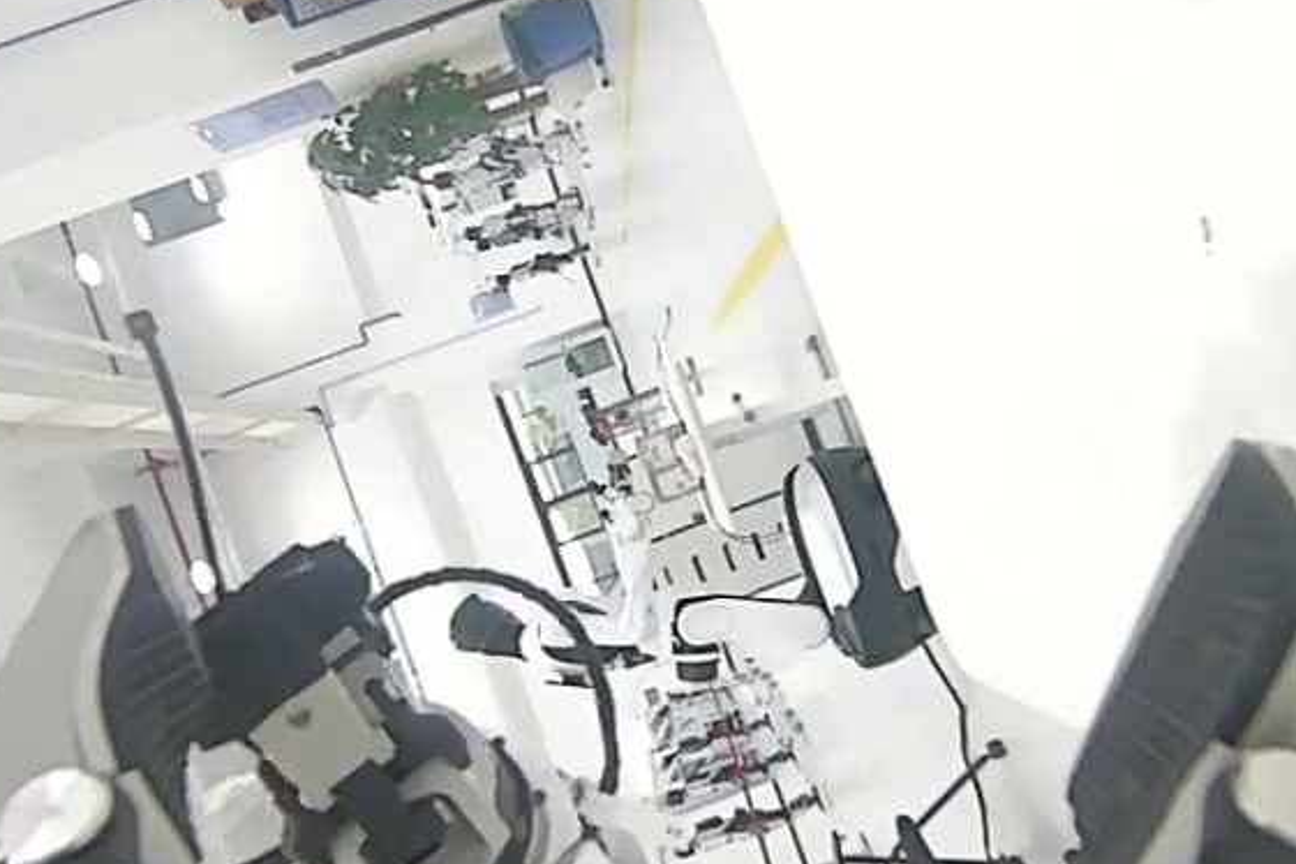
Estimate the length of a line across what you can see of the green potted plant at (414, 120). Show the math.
True span ≈ 113.9 cm
Edges: (322, 181), (477, 80)
Span in the image = √((477 − 322)² + (181 − 80)²) = 185 px
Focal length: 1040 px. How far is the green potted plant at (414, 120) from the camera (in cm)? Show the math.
Distance from the camera = focal length × true span ÷ span in the image = 1040 × 113.9 ÷ 185 = 640.3 cm
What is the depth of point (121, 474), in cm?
796.8
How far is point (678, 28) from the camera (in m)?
3.981
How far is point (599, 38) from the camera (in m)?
5.713
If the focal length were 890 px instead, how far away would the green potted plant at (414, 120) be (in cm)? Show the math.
Distance from the camera = focal length × true span ÷ span in the image = 890 × 113.9 ÷ 185 = 548.0 cm
